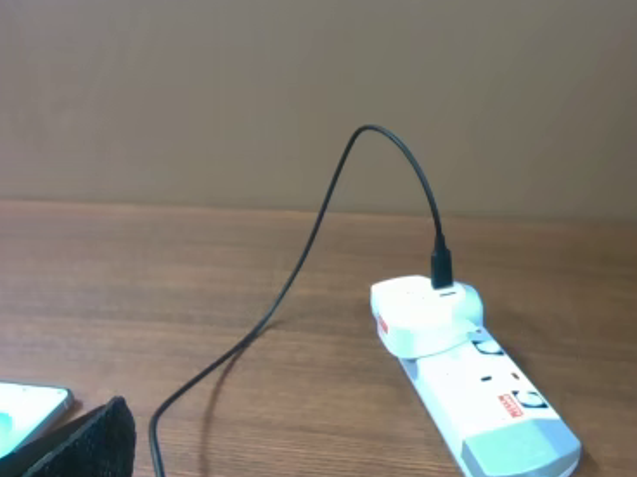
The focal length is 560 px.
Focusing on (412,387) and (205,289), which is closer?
(412,387)

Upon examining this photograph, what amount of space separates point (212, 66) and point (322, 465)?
0.452m

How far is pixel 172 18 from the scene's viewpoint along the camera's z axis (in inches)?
24.17

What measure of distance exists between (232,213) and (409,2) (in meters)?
0.309

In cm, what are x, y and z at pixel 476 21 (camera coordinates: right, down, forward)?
(15.8, -21.7, 53.8)

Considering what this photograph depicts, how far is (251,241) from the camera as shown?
0.607 m

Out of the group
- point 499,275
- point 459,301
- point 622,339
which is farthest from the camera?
point 499,275

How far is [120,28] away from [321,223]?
0.299 meters

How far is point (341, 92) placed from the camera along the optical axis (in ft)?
1.983

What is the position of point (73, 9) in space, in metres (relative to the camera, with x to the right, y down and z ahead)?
(-0.257, -0.245, 0.637)

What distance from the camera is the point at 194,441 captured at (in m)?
0.355

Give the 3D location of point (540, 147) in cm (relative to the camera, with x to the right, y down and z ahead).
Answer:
(24.0, -9.8, 57.7)

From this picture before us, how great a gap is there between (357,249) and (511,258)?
15.4 cm

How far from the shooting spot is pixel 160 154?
69.1 cm

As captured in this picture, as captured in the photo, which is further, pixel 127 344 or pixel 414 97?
pixel 414 97

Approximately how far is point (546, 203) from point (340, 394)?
14.10 inches

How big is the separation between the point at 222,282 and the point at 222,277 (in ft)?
0.037

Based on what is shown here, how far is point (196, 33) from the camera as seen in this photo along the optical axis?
0.615 metres

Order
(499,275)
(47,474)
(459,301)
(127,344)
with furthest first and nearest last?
(499,275)
(127,344)
(459,301)
(47,474)

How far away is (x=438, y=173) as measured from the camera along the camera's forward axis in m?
0.618

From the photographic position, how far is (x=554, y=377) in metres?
0.373

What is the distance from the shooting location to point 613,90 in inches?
20.97

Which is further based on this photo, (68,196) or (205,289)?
(68,196)
